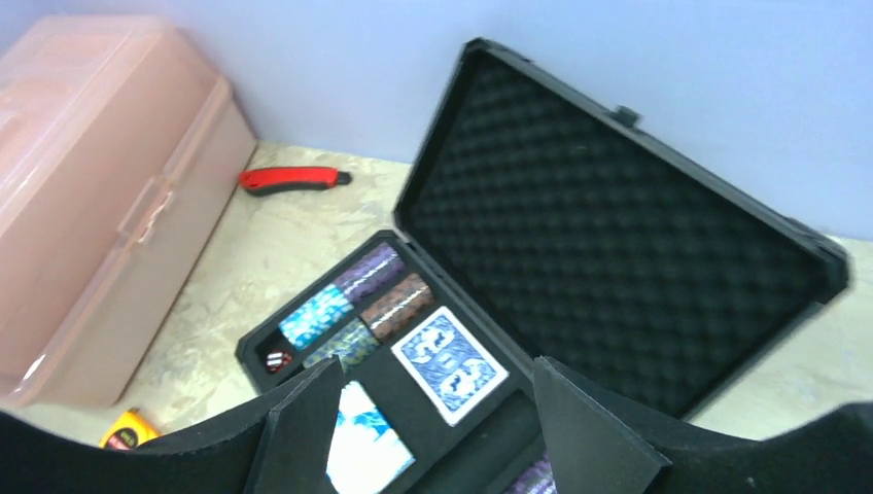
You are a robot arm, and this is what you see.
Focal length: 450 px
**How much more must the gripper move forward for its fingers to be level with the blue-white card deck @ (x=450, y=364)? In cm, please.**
approximately 14.9 cm

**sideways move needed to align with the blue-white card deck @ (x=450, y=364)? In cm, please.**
1.0 cm right

